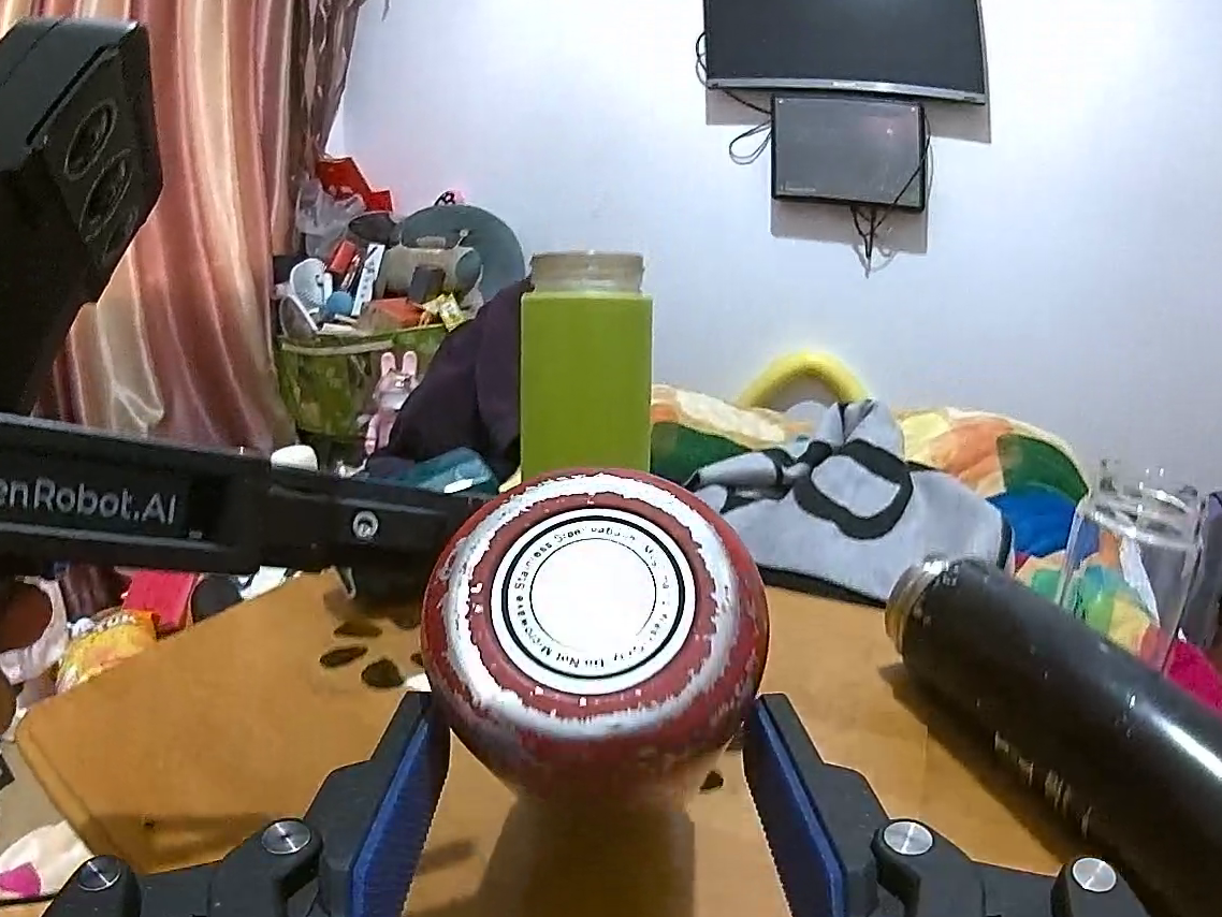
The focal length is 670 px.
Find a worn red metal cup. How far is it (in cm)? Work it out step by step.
Position in the image: (594, 614)
Edges: (423, 638), (768, 638)
Size in pixels = 768 - 423 = 345 px
True size ≈ 5.6 cm
Distance from the camera = focal length × true size / size in pixels = 670 × 5.6 / 345 = 10.9 cm
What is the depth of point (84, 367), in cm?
130.1
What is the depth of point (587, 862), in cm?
18.8
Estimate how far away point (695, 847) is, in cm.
19.3
